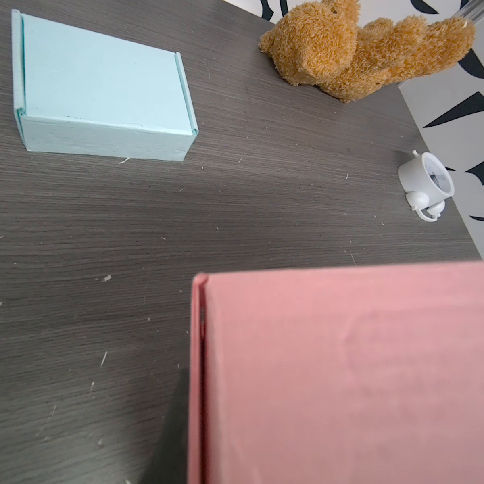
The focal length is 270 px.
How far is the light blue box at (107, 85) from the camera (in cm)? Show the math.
Real span ≈ 15.4 cm
Edges: (13, 79), (188, 91)
Span in pixels = √((188 − 13)² + (91 − 79)²) = 175 px
Depth = focal length × real span / span in pixels = 270 × 15.4 / 175 = 23.8 cm
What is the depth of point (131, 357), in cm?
21.3
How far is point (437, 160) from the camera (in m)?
0.504
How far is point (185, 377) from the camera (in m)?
0.224
